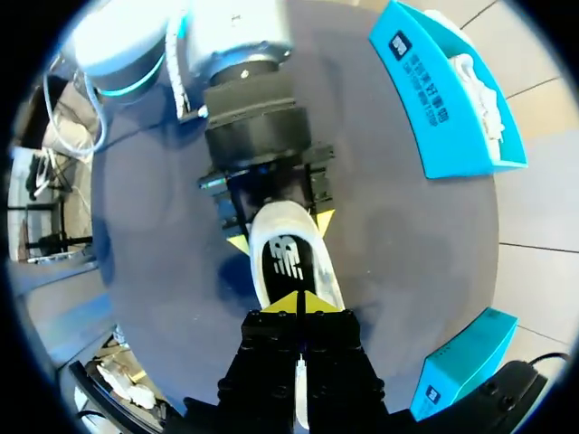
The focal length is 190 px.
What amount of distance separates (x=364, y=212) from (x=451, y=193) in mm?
214

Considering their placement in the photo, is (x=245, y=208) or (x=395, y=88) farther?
(x=395, y=88)

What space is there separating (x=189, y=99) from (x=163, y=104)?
5.7 cm

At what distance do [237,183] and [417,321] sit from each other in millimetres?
396

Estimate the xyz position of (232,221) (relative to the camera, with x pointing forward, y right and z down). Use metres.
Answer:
(0.184, -0.070, 0.000)

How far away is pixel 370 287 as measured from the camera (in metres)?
0.27

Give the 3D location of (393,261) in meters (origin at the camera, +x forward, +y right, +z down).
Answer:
(0.271, 0.144, 0.062)

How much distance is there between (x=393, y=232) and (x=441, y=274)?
0.512 feet

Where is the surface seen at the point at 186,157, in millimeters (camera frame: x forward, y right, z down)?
(228, -167, -94)

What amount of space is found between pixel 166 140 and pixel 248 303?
27.9 centimetres

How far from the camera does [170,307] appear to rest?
0.737 ft

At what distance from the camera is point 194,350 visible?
22.9 centimetres

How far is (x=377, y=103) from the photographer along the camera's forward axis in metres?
0.27

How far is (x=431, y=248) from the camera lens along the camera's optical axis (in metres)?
0.28

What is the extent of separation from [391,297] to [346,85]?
36.5 cm

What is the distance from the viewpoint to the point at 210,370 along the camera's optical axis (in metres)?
0.23

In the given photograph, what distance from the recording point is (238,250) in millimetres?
240

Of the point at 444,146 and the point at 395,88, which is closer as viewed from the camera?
the point at 444,146

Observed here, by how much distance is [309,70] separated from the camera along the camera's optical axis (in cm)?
25.1

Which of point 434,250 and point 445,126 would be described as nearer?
point 445,126

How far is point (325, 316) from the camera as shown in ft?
0.28
